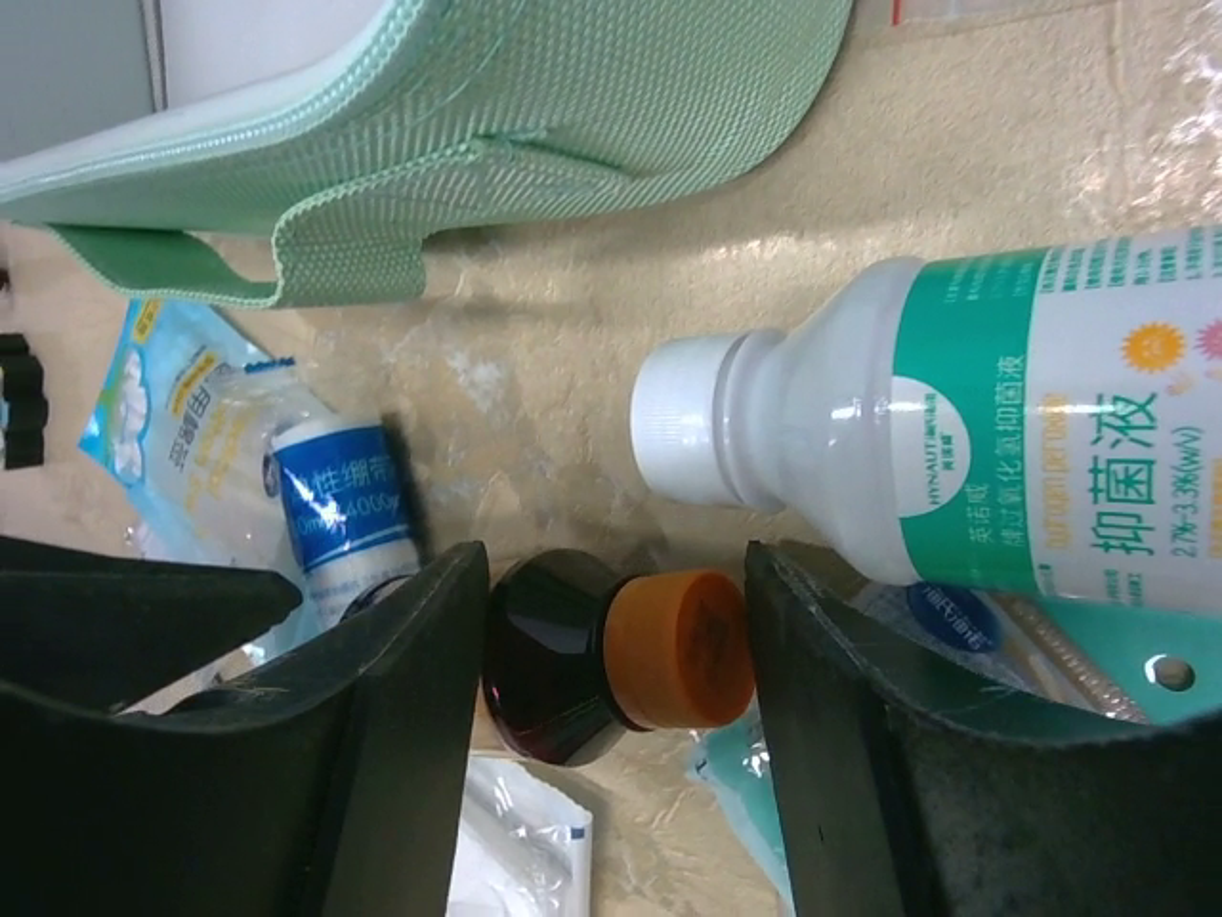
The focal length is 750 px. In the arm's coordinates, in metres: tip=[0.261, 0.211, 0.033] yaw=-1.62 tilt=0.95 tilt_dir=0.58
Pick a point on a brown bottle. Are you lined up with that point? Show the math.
Brown bottle: at (596, 654)
Going straight down, the gripper lands at: (619, 560)
Offset right in the picture ~ 0.011 m, ignoring height (the point only appears left of the landing spot because of the viewpoint)
Offset up in the picture ~ -0.009 m
Picture right, in the arm's axes = (cos(yaw), sin(yaw)) = (cos(-1.62), sin(-1.62)) = (-0.049, -0.999)
Picture up, in the arm's axes = (-sin(yaw), cos(yaw)) = (0.999, -0.049)
Move = offset right * picture right + offset up * picture up = 0.011 * (-0.049, -0.999) + (-0.009) * (0.999, -0.049) = (-0.010, -0.011) m
Goal = tip + move = (0.261, 0.211) + (-0.010, -0.011) = (0.251, 0.200) m
Length of the move = sqrt((-0.010)**2 + (-0.011)**2) = 0.015 m
Lined up (within 0.02 m)? 0.015 < 0.02, so yes
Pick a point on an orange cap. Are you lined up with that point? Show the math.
Orange cap: at (676, 654)
Going straight down, the gripper lands at: (619, 560)
Offset right in the picture ~ 0.026 m
Offset up in the picture ~ -0.007 m
Picture right, in the arm's axes = (cos(yaw), sin(yaw)) = (cos(-1.62), sin(-1.62)) = (-0.049, -0.999)
Picture up, in the arm's axes = (-sin(yaw), cos(yaw)) = (0.999, -0.049)
Move = offset right * picture right + offset up * picture up = 0.026 * (-0.049, -0.999) + (-0.007) * (0.999, -0.049) = (-0.008, -0.026) m
Goal = tip + move = (0.261, 0.211) + (-0.008, -0.026) = (0.253, 0.185) m
Length of the move = sqrt((-0.008)**2 + (-0.026)**2) = 0.027 m
Lined up (within 0.02 m)? 0.027 >= 0.02, so no
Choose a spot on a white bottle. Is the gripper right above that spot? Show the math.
White bottle: at (999, 421)
Going straight down, the gripper lands at: (619, 560)
Offset right in the picture ~ 0.073 m
Offset up in the picture ~ 0.034 m
Picture right, in the arm's axes = (cos(yaw), sin(yaw)) = (cos(-1.62), sin(-1.62)) = (-0.049, -0.999)
Picture up, in the arm's axes = (-sin(yaw), cos(yaw)) = (0.999, -0.049)
Move = offset right * picture right + offset up * picture up = 0.073 * (-0.049, -0.999) + 0.034 * (0.999, -0.049) = (0.030, -0.075) m
Goal = tip + move = (0.261, 0.211) + (0.030, -0.075) = (0.291, 0.136) m
Length of the move = sqrt(0.030**2 + (-0.075)**2) = 0.081 m
Lined up (within 0.02 m)? 0.081 >= 0.02, so no
